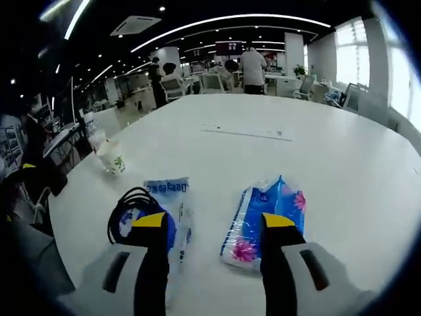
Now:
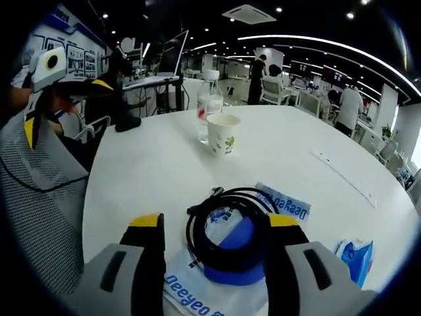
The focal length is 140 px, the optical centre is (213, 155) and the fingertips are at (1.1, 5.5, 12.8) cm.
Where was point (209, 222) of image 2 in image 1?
[122, 225]
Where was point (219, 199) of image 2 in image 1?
[120, 207]
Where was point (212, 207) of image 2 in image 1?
[120, 215]
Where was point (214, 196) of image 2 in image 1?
[117, 207]
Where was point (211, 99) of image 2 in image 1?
[96, 136]
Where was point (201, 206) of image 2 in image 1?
[111, 218]
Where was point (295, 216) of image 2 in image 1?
[178, 192]
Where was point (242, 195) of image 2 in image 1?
[130, 197]
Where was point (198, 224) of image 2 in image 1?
[113, 231]
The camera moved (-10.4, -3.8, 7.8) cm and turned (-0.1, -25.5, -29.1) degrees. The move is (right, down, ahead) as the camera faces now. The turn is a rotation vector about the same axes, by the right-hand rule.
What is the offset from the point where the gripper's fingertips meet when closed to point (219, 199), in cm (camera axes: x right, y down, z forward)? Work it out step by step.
In image 1: (120, 207)
Lens distortion: too large to triangulate
Estimated depth ≈ 18.7 cm
Right of the camera ≈ 0.8 cm
Down from the camera ≈ 6.1 cm
Offset = (right, down, depth) − fingertips = (0.8, 6.1, 18.7) − (1.1, 5.5, 12.8) = (-0.3, 0.6, 5.9) cm
Between the fingers? no
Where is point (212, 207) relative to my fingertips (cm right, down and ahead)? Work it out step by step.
In image 1: (120, 215)
Lens distortion: too large to triangulate
Estimated depth ≈ 18.0 cm
Right of the camera ≈ -0.1 cm
Down from the camera ≈ 7.0 cm
Offset = (right, down, depth) − fingertips = (-0.1, 7.0, 18.0) − (1.1, 5.5, 12.8) = (-1.2, 1.5, 5.2) cm
Between the fingers? no
